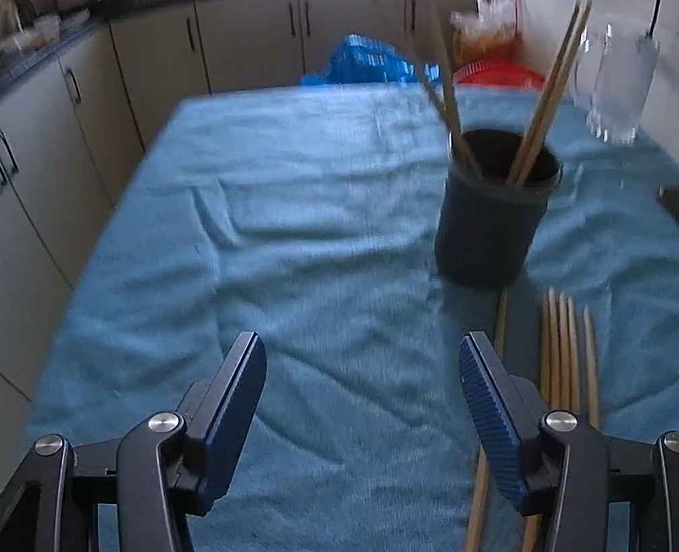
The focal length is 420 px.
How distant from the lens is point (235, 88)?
1417mm

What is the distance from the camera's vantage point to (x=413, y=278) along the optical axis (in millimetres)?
322

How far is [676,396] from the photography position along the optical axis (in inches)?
8.86

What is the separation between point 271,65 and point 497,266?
134.9 centimetres

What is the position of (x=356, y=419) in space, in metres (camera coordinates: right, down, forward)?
(0.010, 0.089, 0.247)

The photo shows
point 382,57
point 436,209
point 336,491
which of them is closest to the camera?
point 336,491

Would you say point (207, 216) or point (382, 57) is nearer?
point (207, 216)

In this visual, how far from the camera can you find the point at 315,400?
0.843 feet

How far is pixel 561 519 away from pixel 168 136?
0.563 metres

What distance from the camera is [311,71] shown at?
137.7cm

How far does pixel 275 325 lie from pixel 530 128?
0.234 m

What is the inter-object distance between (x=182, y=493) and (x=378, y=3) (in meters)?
1.466

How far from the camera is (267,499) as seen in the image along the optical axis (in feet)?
0.699

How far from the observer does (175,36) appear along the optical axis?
1.235 m

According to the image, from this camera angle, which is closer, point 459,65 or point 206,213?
point 206,213

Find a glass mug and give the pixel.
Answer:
[617,86]

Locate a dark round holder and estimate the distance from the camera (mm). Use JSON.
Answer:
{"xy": [492, 215], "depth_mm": 255}

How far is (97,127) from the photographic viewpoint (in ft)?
3.955

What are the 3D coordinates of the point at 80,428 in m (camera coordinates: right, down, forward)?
(-0.179, 0.110, 0.234)
